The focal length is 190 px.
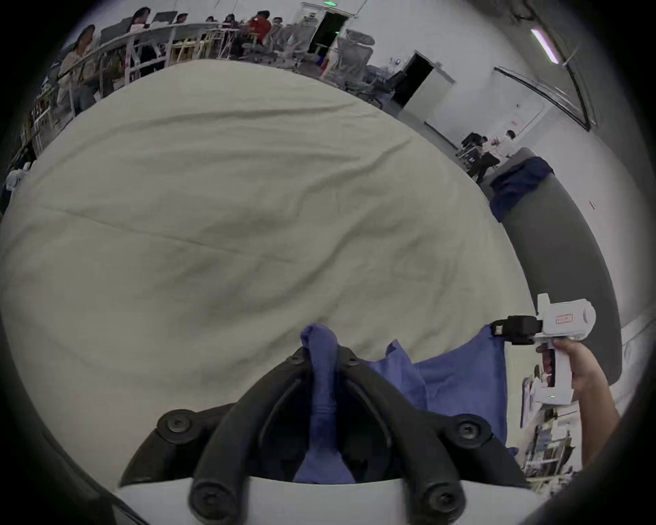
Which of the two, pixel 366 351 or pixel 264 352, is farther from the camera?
pixel 366 351

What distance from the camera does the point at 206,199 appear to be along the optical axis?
18.3 centimetres

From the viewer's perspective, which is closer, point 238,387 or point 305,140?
point 238,387

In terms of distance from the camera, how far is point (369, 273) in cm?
23.0

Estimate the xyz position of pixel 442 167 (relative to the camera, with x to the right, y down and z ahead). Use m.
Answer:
(0.487, -0.411, 0.673)

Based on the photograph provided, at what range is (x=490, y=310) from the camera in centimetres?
33.5

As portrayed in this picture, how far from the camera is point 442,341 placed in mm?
231

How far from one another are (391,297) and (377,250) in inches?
2.62

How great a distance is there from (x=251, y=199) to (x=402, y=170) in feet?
1.270

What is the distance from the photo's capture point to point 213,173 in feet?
0.661

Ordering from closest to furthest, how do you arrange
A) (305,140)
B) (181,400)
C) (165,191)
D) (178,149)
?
1. (181,400)
2. (165,191)
3. (178,149)
4. (305,140)

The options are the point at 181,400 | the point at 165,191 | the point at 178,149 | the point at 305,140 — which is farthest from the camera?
the point at 305,140

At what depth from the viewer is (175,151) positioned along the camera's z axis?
19.0cm

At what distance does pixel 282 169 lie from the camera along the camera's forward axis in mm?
252

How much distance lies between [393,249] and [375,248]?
0.034 metres

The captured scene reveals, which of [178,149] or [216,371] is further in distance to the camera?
[178,149]

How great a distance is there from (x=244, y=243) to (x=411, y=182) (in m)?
0.408

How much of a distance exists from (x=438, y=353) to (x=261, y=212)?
0.949 ft

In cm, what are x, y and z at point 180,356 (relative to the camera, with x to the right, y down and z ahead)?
(-11.8, 7.4, 11.4)

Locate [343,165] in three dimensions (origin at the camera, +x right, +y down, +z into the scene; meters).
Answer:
(0.027, -0.176, 0.319)

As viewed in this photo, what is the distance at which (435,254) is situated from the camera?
315 mm

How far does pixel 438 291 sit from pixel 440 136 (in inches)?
321.36

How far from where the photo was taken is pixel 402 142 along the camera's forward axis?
58.3 cm
